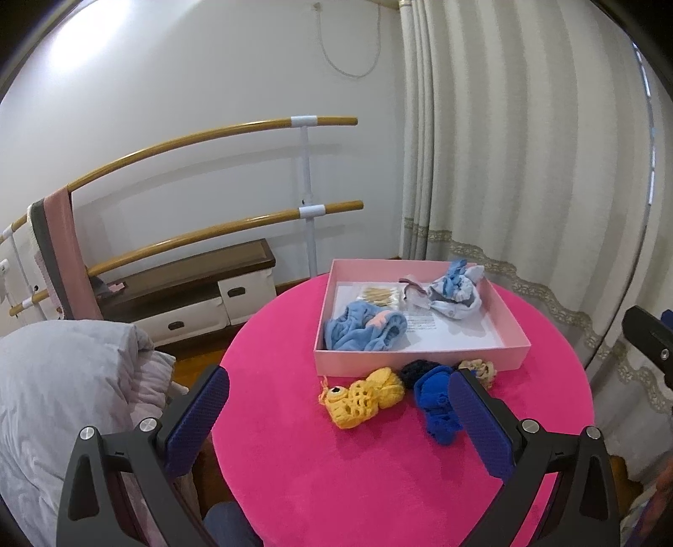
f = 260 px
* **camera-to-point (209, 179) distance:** 128.7 cm
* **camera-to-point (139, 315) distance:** 114.8 cm
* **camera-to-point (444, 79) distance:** 100.2 cm
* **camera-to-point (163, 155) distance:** 108.5 cm
